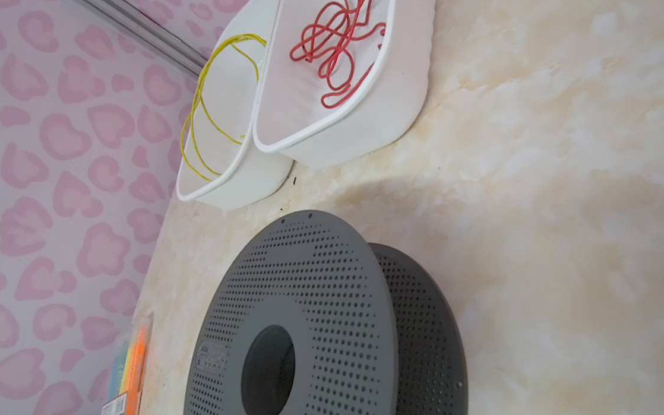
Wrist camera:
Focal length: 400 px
- The surface at (85, 43) is how far from the camera in centimeters?
- 71 centimeters.
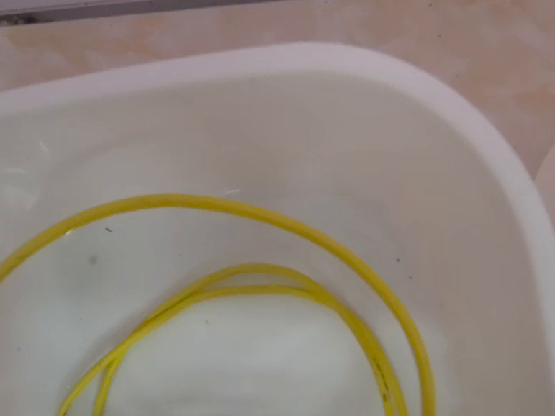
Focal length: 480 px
- The surface at (234, 275) is how far from the camera in centimeters?
- 16 centimeters.
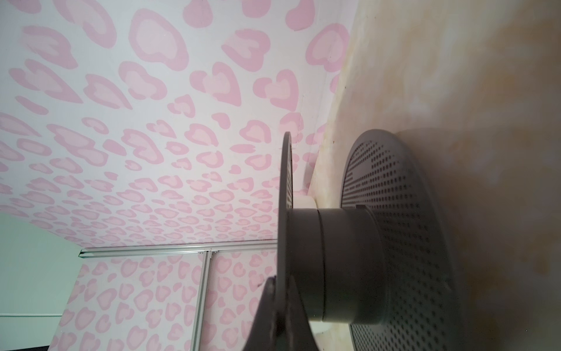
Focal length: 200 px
- The surface at (440, 76) is how far from the camera in centimeters?
- 11 centimeters.
